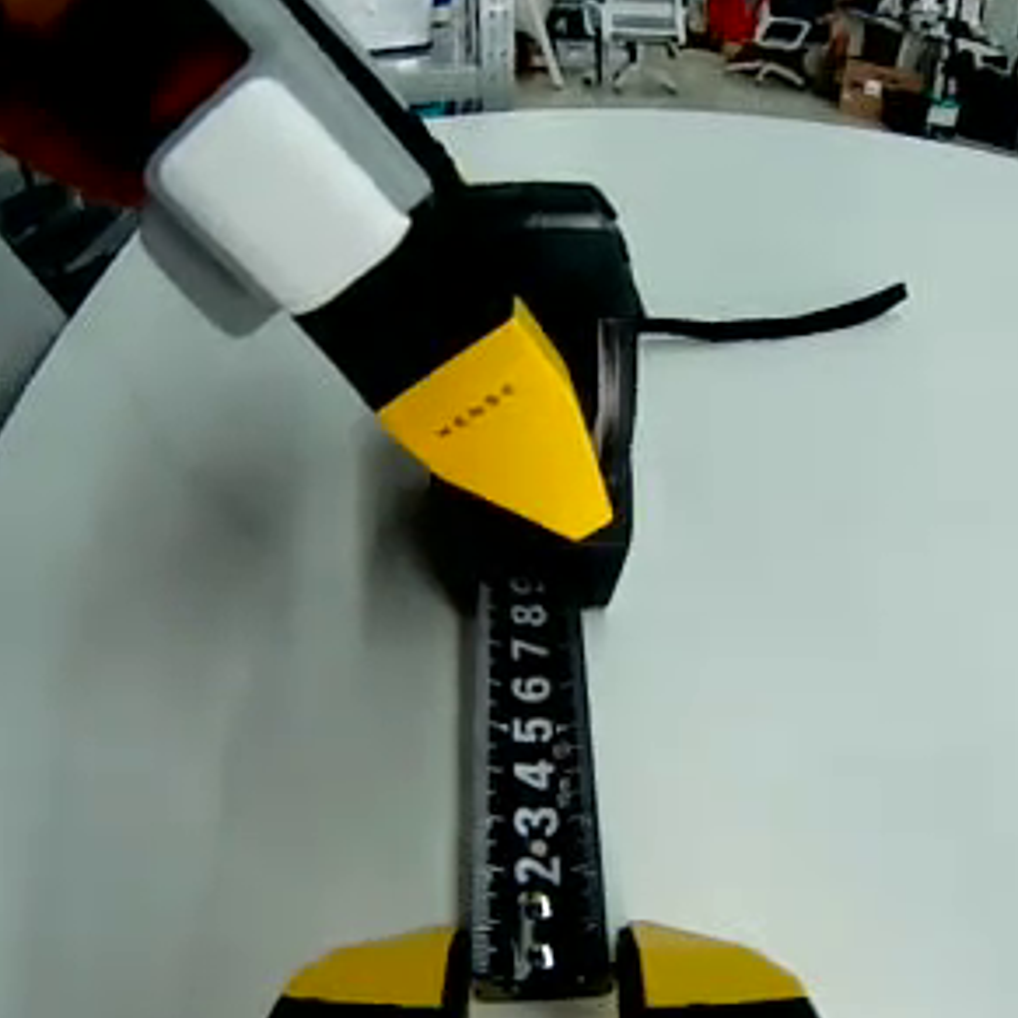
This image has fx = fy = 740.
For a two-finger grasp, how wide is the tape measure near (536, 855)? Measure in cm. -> 2.2
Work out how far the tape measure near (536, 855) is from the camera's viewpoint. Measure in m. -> 0.124
